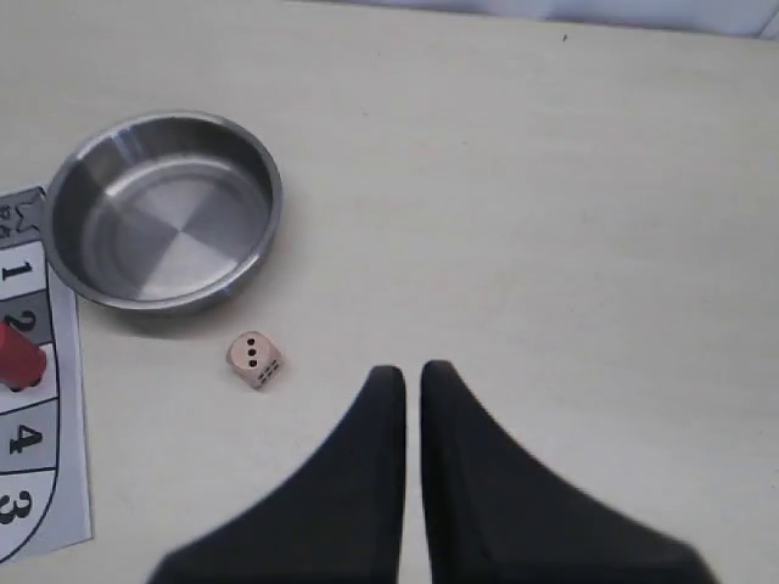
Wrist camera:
Would a photo of the bowl seen at (163, 207) taken from the same distance as one of the die seen at (252, 355) show it smaller? no
Would the bowl seen at (163, 207) overhang the gripper less than the die seen at (252, 355) does? no
